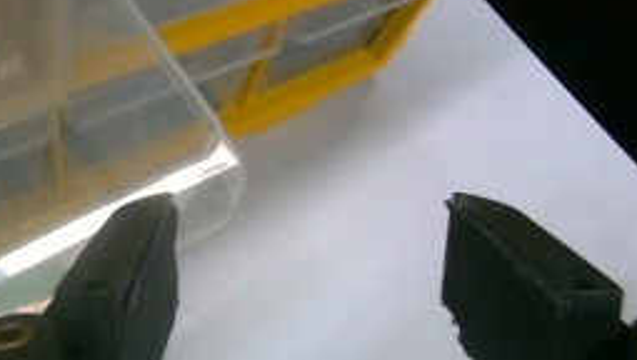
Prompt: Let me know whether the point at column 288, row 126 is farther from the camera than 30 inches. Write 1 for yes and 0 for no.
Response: 0

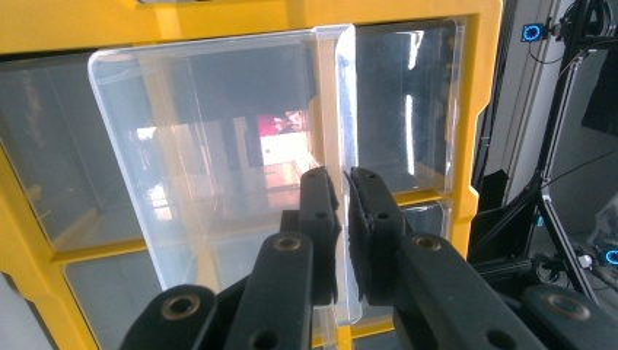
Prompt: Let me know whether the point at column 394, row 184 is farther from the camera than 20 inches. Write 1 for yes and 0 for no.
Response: 0

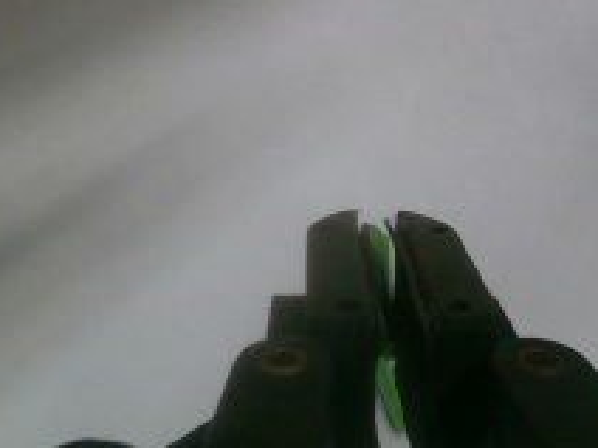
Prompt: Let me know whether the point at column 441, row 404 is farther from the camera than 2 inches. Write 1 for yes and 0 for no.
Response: 1

